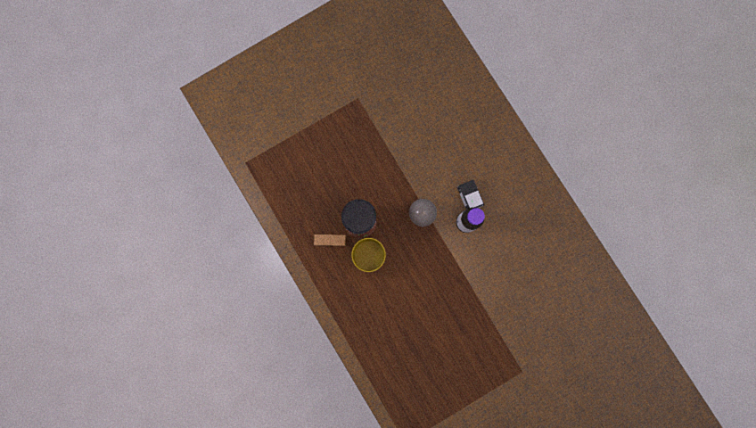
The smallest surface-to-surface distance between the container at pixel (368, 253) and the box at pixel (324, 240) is 0.02 metres.
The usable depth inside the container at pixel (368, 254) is 0.05 metres.
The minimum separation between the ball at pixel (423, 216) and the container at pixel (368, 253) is 0.08 metres.
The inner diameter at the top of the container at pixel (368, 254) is 0.06 metres.
